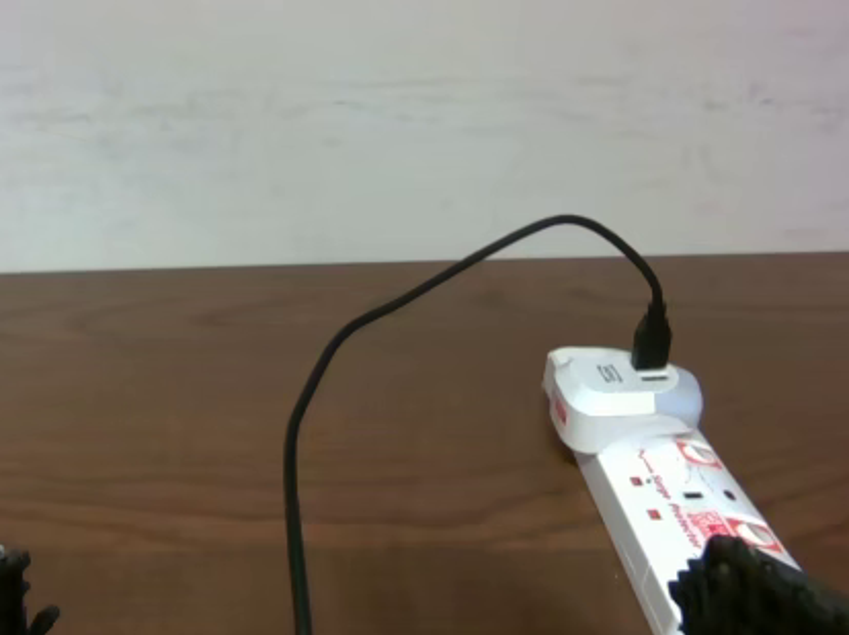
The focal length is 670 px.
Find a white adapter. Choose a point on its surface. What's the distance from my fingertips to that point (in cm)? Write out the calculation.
Where the fingertips would meet: pixel (340, 609), depth ≈ 9.5 cm
White adapter: pixel (624, 410), depth ≈ 32.4 cm
Forward = object depth - fingertip depth = 32.4 - 9.5 = 22.9 cm
Right of the fingertips ≈ 13.8 cm
Down from the fingertips ≈ -1.3 cm
Total distance = √(forward² + right² + down²) = √(22.9² + 13.8² + (-1.3)²) = 26.8 cm
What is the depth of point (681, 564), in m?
0.272
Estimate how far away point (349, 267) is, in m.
0.601
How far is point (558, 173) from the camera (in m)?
0.569
